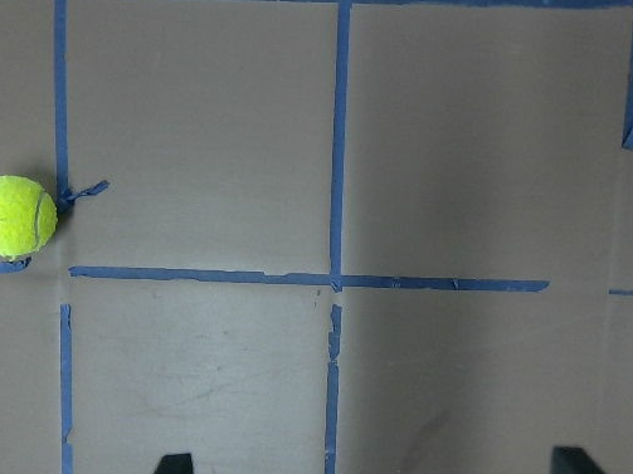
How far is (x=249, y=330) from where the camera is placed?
0.52 metres

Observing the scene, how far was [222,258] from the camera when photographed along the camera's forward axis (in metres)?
0.51

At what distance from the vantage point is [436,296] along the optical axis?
0.51 meters

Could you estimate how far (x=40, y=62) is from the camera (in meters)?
0.50

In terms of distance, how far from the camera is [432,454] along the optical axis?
20.43 inches

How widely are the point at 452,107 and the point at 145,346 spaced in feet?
1.12

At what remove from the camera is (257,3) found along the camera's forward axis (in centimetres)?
49.3

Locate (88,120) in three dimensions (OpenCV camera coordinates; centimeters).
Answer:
(-19.6, -10.1, 50.6)

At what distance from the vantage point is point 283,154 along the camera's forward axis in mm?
502

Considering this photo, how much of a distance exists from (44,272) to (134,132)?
0.15 meters

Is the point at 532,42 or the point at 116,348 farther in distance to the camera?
the point at 116,348

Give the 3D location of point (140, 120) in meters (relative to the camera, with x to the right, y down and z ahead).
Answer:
(-0.151, -0.100, 0.505)

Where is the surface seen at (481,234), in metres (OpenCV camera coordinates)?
(0.142, -0.002, 0.501)

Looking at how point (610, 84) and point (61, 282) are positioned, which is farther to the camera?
point (61, 282)

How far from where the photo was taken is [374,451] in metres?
0.52

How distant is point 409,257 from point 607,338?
18.8 centimetres

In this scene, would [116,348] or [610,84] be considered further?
[116,348]

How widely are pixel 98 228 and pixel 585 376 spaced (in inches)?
17.65

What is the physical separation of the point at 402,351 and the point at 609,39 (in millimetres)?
316

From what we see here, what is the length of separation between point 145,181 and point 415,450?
13.35 inches

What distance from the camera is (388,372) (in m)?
0.51
